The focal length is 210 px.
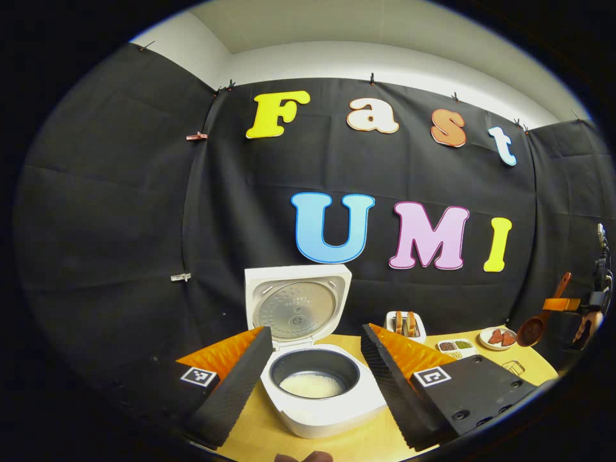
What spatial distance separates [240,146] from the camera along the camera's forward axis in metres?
0.850

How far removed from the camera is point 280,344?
0.441m

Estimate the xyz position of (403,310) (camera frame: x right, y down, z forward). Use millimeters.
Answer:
(418, 395, 771)

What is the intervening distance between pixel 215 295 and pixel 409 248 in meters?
0.903

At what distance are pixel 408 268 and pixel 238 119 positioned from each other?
1.123 meters

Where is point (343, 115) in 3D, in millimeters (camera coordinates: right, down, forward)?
(158, -600, 788)

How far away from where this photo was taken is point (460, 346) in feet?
1.698

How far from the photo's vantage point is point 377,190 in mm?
783

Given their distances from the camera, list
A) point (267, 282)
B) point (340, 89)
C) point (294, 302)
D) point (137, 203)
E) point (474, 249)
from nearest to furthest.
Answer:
point (267, 282)
point (294, 302)
point (137, 203)
point (474, 249)
point (340, 89)

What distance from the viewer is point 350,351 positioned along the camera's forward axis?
62.8cm

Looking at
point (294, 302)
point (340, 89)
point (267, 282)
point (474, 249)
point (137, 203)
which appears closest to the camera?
point (267, 282)

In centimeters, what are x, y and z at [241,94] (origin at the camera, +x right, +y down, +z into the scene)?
(-36.7, -84.4, 84.1)

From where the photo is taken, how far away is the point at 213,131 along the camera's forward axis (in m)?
0.861

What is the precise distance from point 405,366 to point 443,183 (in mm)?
889

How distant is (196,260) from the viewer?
2.807ft

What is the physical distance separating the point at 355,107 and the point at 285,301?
0.939 m

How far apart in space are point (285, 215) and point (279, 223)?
0.046 m

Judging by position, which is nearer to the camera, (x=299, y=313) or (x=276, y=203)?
(x=299, y=313)

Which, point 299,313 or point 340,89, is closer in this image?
point 299,313

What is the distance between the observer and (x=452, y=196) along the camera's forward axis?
71.2 cm

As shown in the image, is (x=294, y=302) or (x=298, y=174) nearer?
(x=294, y=302)

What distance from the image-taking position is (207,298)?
2.830ft

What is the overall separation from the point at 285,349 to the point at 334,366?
140mm
